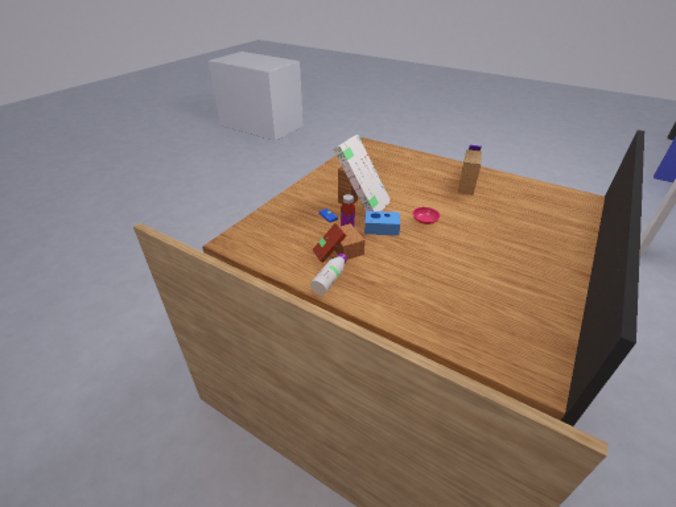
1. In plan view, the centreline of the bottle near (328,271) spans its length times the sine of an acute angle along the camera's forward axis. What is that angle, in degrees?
around 63 deg
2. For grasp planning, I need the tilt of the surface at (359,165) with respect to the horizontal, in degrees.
around 56 deg
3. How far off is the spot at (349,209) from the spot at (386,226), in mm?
around 126 mm
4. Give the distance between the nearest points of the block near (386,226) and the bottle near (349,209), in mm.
around 32 mm
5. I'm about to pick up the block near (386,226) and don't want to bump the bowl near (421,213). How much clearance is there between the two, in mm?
around 49 mm
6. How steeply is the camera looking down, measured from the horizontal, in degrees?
around 39 deg
